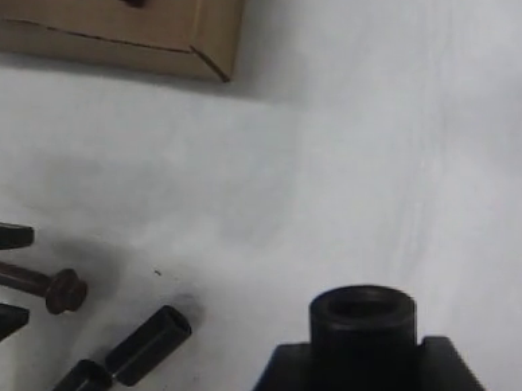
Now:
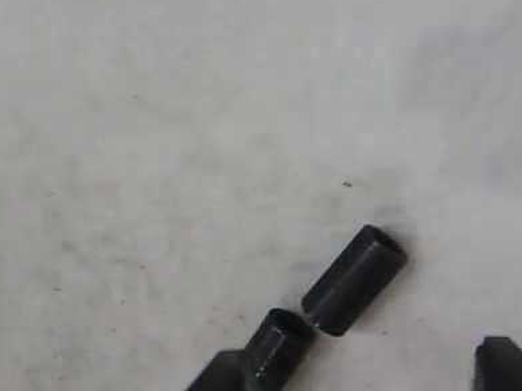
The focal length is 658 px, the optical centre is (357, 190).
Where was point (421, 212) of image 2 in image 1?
[206, 300]
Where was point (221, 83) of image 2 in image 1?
[76, 188]
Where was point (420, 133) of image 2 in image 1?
[213, 244]
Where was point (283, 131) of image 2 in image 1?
[116, 228]
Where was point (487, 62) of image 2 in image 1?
[265, 204]
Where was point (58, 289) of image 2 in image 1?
out of view
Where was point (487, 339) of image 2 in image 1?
on the gripper
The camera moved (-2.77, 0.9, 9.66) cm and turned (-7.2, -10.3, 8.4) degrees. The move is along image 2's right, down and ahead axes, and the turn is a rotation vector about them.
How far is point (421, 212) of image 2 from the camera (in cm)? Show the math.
Match in image 1: (206, 300)
Lens distortion: small
Without the rotation = (206, 300) rotated by (7.2, 10.3, -8.4) degrees = (339, 226)
Disparity in x = 339 − 421 = -82 px
Pixels from centre = 339 − 357 = -18 px
Depth = (focal length × move right − pixels from centre × move ahead) / disparity = (658 × (-2.77) − (-18) × 9.66) / (-82) = (-1822.66 − (-173.88)) / (-82) = -1648.78 / (-82) = 20.1 cm
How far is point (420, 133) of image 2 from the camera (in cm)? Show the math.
Match in image 1: (213, 244)
Lens distortion: small
Without the rotation = (213, 244) rotated by (7.2, 10.3, -8.4) degrees = (337, 172)
Disparity in x = 337 − 420 = -83 px
Pixels from centre = 337 − 357 = -20 px
Depth = (focal length × move right − pixels from centre × move ahead) / disparity = (658 × (-2.77) − (-20) × 9.66) / (-83) = (-1822.66 − (-193.2)) / (-83) = -1629.46 / (-83) = 19.6 cm
